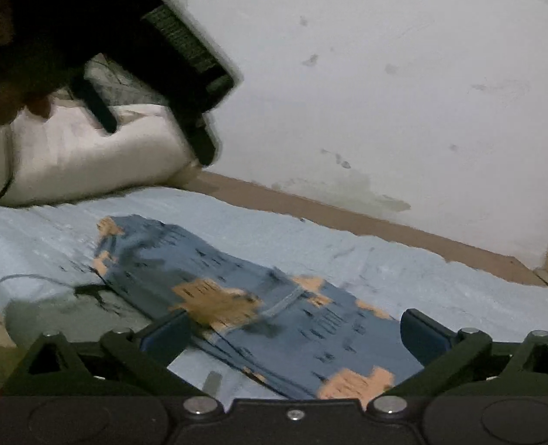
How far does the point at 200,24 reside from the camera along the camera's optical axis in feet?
5.881

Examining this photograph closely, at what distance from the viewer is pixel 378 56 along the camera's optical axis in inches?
54.30

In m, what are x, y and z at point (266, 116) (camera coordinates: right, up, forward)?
(-0.043, 0.568, 1.666)

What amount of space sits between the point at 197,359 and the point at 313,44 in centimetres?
168.7

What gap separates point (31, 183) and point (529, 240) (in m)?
1.771

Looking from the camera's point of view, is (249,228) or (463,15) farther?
(463,15)

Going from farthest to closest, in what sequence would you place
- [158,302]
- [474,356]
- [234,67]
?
[234,67], [158,302], [474,356]

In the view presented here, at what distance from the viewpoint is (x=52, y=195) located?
1.680ft

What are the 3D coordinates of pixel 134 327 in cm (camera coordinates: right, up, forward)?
(-10.5, -7.7, 21.6)

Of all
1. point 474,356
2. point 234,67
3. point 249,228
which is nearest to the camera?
point 474,356

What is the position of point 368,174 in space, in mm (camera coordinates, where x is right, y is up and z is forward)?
(446, 229, 1477)

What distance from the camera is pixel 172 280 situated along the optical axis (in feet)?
0.975

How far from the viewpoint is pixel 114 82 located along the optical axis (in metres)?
1.532

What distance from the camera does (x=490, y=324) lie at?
1.161 ft

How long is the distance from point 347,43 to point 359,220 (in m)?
0.927

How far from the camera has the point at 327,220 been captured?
1142mm

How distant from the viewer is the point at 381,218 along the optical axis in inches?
57.73

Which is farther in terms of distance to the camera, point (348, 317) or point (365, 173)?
point (365, 173)

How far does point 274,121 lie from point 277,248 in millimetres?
1252

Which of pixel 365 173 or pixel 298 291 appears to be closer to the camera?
pixel 298 291

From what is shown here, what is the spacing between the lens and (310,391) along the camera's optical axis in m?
0.179

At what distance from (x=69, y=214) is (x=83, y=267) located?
260mm

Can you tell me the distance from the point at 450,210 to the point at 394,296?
1.132 meters
